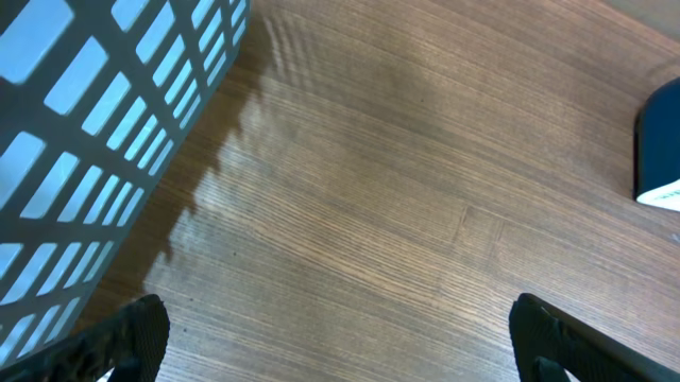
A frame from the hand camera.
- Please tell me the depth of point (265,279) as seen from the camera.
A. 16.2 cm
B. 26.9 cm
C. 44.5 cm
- B
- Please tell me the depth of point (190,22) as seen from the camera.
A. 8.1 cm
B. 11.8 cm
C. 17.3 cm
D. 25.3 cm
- C
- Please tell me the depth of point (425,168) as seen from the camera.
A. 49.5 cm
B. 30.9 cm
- B
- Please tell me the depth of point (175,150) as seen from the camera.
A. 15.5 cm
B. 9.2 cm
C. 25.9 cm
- C
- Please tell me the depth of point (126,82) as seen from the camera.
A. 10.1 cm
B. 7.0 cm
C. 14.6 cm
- C
